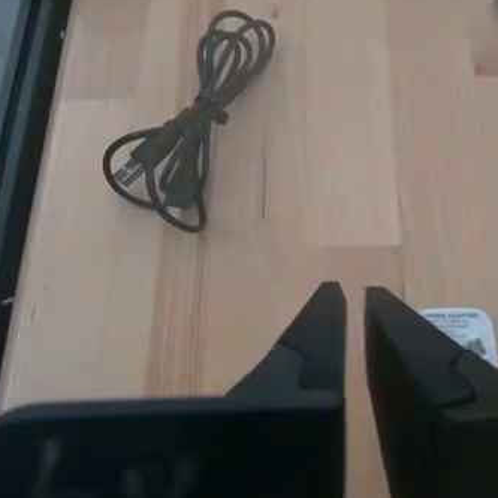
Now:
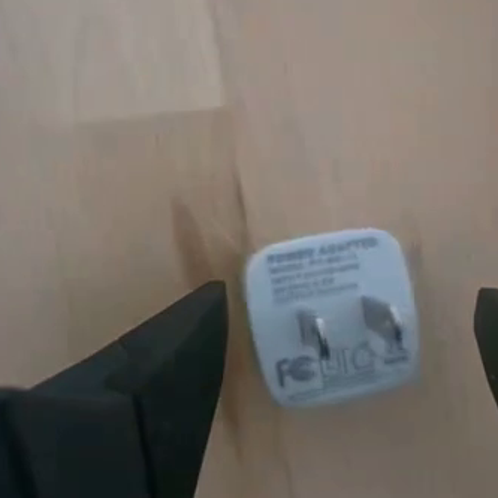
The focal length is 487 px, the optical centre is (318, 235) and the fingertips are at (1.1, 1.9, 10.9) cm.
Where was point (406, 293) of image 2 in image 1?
[492, 344]
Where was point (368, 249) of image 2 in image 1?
[473, 318]
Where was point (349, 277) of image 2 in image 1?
[462, 331]
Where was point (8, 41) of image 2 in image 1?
[298, 203]
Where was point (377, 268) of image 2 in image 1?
[477, 328]
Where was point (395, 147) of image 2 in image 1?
[497, 275]
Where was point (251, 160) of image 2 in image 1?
[412, 274]
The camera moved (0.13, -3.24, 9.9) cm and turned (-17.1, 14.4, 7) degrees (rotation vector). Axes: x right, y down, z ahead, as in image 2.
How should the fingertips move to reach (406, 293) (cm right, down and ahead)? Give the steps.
In image 1: (492, 344)
Lens distortion: small
Corrected for the turn = (492, 344) rotated by (17.1, -14.4, -7) degrees = (363, 181)
Parallax in y = 181 - 293 = -112 px
Pixels from centre = 181 - 235 = -54 px
Depth = (focal length × move down - pixels from centre × move ahead) / parallax = (487 × (-3.24) - (-54) × 9.9) / (-112) = (-1577.88 - (-534.6)) / (-112) = -1043.28 / (-112) = 9.3 cm
Right of the camera = (x - centre x) × depth / focal length = (406 - 318) × 9.3 / 487 = 1.7 cm
Down from the camera = (y - centre y) × depth / focal length = (293 - 235) × 9.3 / 487 = 1.1 cm
Offset = (right, down, depth) - fingertips = (1.7, 1.1, 9.3) - (1.1, 1.9, 10.9) = (0.6, -0.8, -1.6) cm
Would closing now pinch that exact spot? maybe
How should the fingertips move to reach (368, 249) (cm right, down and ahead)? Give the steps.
In image 1: (473, 318)
Lens distortion: small
Corrected for the turn = (473, 318) rotated by (17.1, -14.4, -7) degrees = (345, 159)
Parallax in y = 159 - 249 = -90 px
Pixels from centre = 159 - 235 = -76 px
Depth = (focal length × move down - pixels from centre × move ahead) / parallax = (487 × (-3.24) - (-76) × 9.9) / (-90) = (-1577.88 - (-752.4)) / (-90) = -825.48 / (-90) = 9.2 cm
Right of the camera = (x - centre x) × depth / focal length = (368 - 318) × 9.2 / 487 = 0.9 cm
Down from the camera = (y - centre y) × depth / focal length = (249 - 235) × 9.2 / 487 = 0.3 cm
Offset = (right, down, depth) - fingertips = (0.9, 0.3, 9.2) - (1.1, 1.9, 10.9) = (-0.2, -1.6, -1.7) cm
Would closing now pinch that exact spot? no
